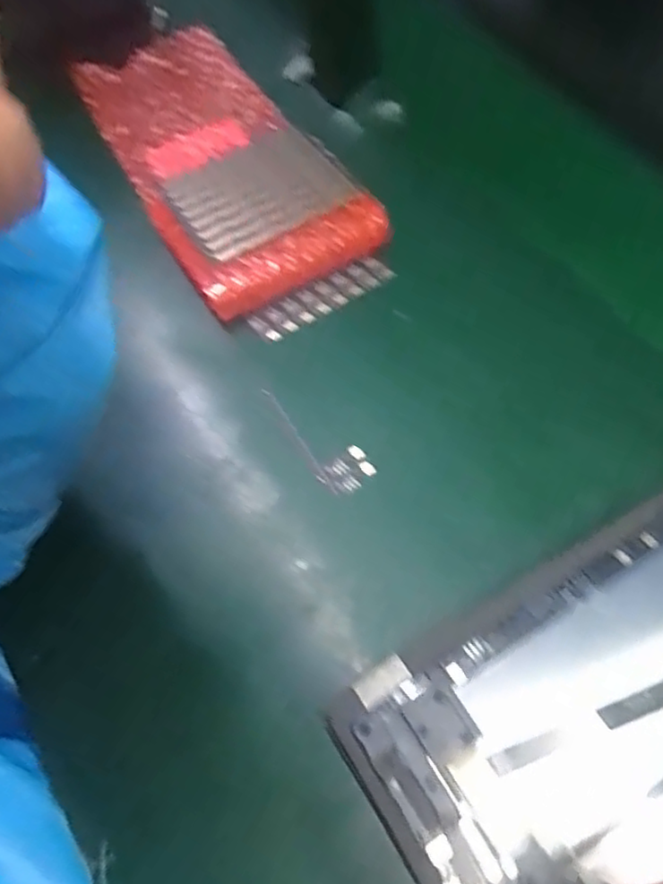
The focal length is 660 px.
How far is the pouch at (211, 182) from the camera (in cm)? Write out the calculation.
Opposite edges: (150, 40), (333, 310)
Physical span ≈ 23.5 cm
Span in the image = sqrt((333 - 150)^2 + (310 - 40)^2) = 326 px
Depth = focal length * physical span / span in the image = 660 * 23.5 / 326 = 47.6 cm
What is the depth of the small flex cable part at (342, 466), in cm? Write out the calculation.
Opposite edges: (263, 394), (377, 471)
Physical span ≈ 7.7 cm
Span in the image = sqrt((377 - 263)^2 + (471 - 394)^2) = 138 px
Depth = focal length * physical span / span in the image = 660 * 7.7 / 138 = 36.8 cm
